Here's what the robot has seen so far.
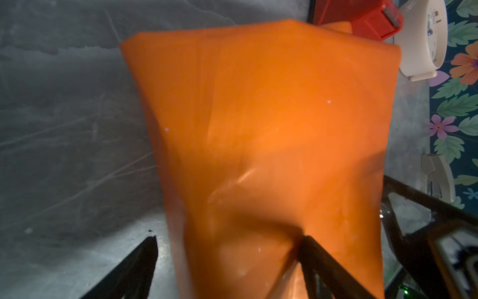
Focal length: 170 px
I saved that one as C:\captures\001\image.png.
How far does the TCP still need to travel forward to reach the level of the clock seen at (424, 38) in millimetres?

257

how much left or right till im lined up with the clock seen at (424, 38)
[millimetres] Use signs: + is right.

+321

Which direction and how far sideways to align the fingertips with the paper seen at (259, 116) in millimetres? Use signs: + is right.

+12

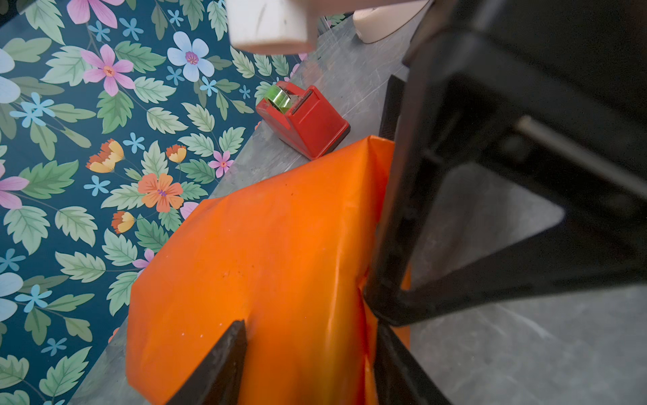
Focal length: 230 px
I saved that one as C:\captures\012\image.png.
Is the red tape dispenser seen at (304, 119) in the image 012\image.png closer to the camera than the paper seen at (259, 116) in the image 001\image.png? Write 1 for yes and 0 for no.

0

